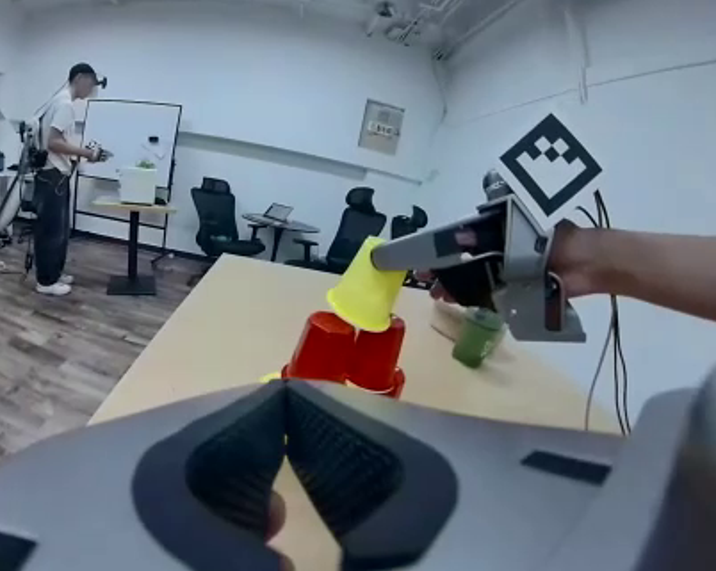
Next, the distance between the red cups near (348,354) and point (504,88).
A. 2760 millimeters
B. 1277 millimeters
A
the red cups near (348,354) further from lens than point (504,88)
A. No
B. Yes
A
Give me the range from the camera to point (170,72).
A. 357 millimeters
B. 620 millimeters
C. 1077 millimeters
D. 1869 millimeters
D
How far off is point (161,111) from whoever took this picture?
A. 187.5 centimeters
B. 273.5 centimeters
A
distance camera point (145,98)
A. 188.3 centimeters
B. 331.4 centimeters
A
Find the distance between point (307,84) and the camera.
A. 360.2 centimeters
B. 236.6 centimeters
B
